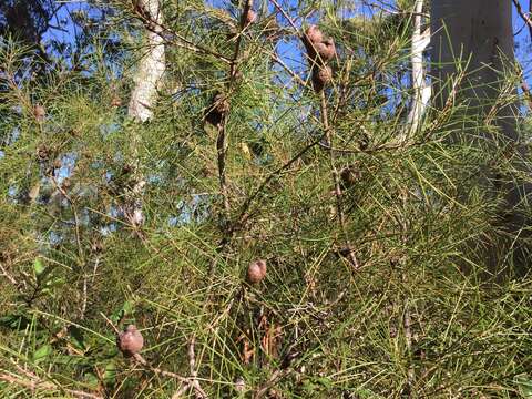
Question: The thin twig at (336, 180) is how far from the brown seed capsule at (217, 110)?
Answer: 134 mm

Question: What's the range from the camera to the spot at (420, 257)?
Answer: 808 mm

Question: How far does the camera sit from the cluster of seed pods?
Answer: 733 mm

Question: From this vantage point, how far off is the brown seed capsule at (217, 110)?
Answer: 825 mm

